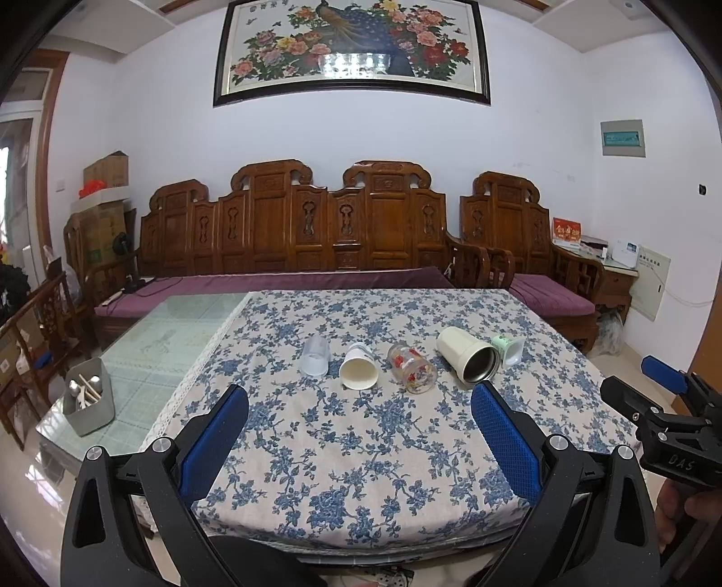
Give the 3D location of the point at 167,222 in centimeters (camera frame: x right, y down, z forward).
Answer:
(-133.8, -58.4, 151.5)

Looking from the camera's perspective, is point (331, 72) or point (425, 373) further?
point (331, 72)

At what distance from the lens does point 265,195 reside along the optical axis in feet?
4.97

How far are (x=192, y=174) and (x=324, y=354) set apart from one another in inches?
67.69

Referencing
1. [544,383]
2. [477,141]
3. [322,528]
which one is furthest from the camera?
[477,141]

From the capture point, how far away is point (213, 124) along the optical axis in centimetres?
134.9

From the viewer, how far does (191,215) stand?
1.52m

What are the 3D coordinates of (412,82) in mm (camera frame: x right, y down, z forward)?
(321, -1393, 1285)

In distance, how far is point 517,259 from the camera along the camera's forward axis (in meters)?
1.60

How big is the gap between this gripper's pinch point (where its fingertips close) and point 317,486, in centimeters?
28.4

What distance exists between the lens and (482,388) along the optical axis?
4.15 inches

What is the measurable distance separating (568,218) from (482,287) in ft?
4.21

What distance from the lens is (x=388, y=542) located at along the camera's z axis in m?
0.26

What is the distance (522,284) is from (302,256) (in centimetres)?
126.3

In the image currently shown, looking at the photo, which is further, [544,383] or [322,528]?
[544,383]

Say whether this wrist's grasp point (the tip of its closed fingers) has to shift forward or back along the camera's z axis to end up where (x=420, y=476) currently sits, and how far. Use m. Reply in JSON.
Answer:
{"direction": "forward", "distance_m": 0.200}

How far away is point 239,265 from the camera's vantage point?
158.3 cm

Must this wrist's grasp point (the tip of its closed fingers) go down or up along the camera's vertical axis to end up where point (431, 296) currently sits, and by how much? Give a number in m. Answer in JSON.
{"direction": "up", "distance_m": 0.070}

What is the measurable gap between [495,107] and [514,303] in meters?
1.43

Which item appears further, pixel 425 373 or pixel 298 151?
pixel 298 151

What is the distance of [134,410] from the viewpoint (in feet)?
1.29

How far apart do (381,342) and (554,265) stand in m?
1.56

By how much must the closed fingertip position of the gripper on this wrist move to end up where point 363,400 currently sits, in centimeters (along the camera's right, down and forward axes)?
(0.6, 13.3, 35.0)

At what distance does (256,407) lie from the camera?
450 mm

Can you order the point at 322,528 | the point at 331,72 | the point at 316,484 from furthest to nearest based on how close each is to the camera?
the point at 331,72 > the point at 316,484 > the point at 322,528

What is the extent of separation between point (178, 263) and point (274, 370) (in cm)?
151.5

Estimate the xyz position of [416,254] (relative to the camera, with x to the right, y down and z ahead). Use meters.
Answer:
(0.329, -0.306, 1.595)
